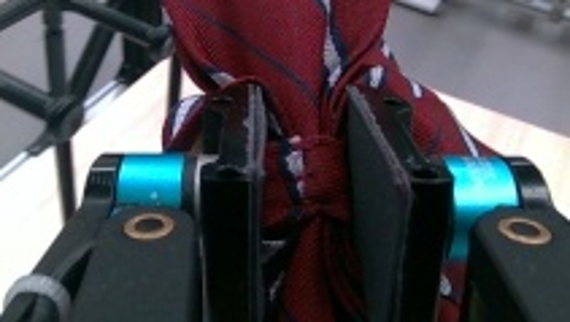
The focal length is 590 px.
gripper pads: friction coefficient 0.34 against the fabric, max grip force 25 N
<question>Under 0.05m from the camera, the necktie at [287, 28]?</question>
<answer>no</answer>
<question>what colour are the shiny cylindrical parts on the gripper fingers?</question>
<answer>They're bright blue, close to turquoise.</answer>
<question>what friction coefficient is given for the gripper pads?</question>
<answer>The pads' friction coefficient against the fabric is 0.34.</answer>
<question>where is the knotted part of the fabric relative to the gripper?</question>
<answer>It's between the two gripper jaws.</answer>
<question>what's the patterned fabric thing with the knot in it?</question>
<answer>looks like a necktie</answer>
